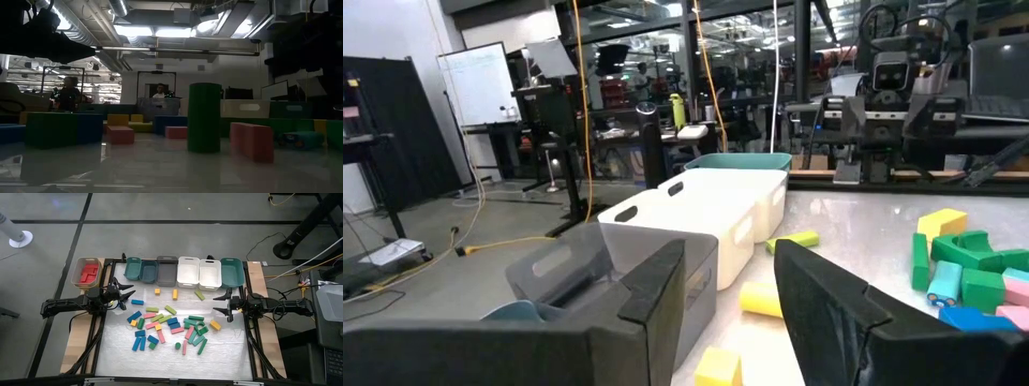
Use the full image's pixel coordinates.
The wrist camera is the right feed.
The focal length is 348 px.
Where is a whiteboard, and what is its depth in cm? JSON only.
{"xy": [481, 83], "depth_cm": 395.1}
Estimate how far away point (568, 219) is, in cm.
323.0
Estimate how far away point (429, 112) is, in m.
4.277
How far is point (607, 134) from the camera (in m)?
2.481
